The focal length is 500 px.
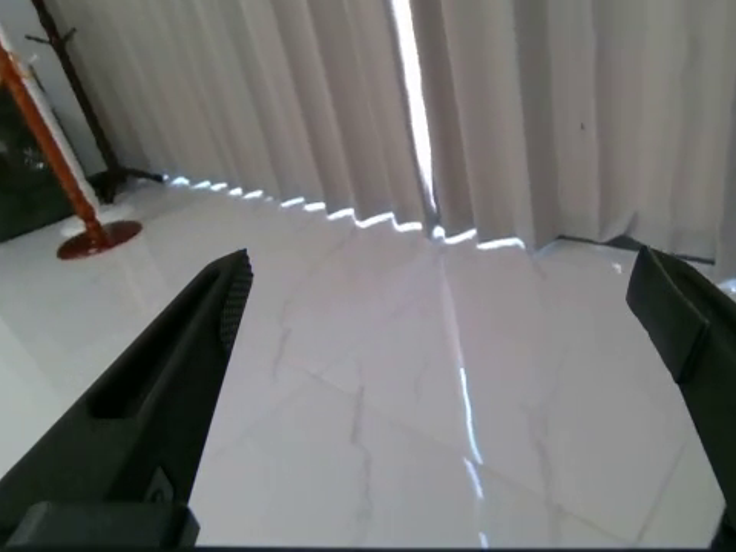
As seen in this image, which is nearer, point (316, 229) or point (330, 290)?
point (330, 290)

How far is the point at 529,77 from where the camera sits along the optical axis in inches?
53.24

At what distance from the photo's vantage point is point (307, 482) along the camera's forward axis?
96.6 cm

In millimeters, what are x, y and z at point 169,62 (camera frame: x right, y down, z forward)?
(-935, -1017, 2417)

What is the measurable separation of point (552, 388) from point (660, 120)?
74.8cm

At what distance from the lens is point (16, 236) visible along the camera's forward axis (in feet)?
9.05

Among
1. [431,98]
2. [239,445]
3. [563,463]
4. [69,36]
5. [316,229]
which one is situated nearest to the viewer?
[563,463]

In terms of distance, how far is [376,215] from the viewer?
2.04m

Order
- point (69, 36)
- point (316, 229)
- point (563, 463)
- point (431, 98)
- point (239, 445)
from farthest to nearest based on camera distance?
point (69, 36) → point (316, 229) → point (431, 98) → point (239, 445) → point (563, 463)

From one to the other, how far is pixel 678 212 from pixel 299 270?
1.20 metres

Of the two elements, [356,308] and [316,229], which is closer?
[356,308]

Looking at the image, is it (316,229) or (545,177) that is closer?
(545,177)

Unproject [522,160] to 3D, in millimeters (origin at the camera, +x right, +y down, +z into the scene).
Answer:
(467, -347, 1463)

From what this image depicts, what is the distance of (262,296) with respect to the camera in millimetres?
1661

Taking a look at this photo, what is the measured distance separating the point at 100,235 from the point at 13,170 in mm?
725

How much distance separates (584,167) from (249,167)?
1608mm

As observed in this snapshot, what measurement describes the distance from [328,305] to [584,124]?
91.9cm

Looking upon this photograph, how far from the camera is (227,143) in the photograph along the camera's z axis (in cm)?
248.5

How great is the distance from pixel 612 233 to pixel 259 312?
111.8 cm

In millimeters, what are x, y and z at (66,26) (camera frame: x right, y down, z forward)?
(-1677, -1396, 2876)

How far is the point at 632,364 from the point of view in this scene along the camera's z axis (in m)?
1.07

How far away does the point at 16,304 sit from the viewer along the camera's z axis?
6.623ft

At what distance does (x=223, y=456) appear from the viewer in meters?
1.06
